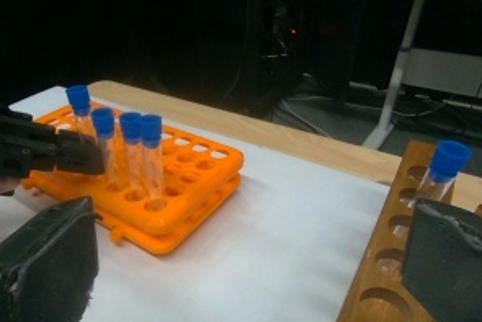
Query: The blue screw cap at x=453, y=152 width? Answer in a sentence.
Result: The blue screw cap at x=453, y=152 is approximately 1.4 centimeters in width.
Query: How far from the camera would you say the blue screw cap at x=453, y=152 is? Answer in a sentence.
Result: The blue screw cap at x=453, y=152 sits 18.5 centimeters from the camera.
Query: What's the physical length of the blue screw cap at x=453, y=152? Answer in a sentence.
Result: The longest measurement of the blue screw cap at x=453, y=152 is around 2.1 centimeters.
